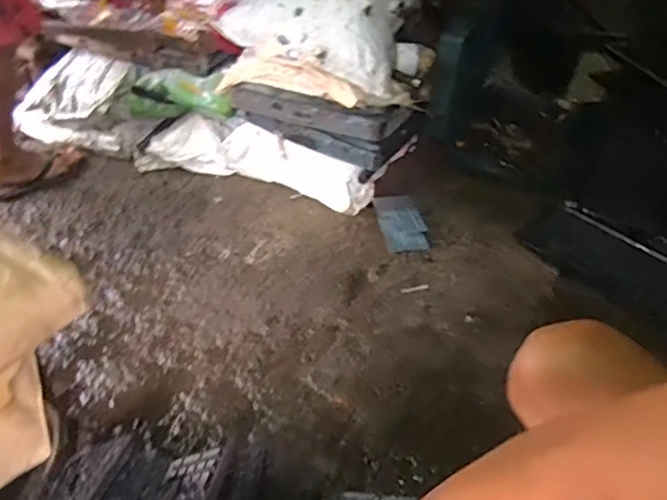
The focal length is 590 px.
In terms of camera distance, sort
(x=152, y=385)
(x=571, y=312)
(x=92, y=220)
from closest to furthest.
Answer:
1. (x=152, y=385)
2. (x=571, y=312)
3. (x=92, y=220)

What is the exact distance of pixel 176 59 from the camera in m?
1.510

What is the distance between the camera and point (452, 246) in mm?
1329

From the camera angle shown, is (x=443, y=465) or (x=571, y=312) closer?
(x=443, y=465)

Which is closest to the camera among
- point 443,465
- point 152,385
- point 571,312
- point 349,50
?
point 443,465

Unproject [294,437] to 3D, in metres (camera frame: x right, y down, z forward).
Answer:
(-0.064, 0.305, 0.965)

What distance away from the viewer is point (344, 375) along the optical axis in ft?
3.469

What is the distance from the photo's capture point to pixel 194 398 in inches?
40.96

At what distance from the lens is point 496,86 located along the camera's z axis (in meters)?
1.727

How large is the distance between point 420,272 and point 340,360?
0.295 m

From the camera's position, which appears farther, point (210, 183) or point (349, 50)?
point (210, 183)

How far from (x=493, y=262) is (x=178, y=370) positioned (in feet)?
2.257

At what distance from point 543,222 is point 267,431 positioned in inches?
32.52

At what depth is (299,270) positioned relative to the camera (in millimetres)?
1303

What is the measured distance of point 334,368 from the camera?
107.4 centimetres

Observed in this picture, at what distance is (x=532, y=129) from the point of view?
166.2cm

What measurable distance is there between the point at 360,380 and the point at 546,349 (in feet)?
1.910

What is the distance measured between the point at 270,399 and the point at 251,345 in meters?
0.141

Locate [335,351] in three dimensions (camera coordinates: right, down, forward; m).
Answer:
(0.004, 0.190, 1.111)

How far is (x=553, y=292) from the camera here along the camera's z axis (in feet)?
4.029

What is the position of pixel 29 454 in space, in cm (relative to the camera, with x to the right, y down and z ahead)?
(-43.1, 29.1, 84.1)

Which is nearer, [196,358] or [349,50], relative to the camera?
[196,358]

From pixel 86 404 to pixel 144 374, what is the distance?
0.354ft
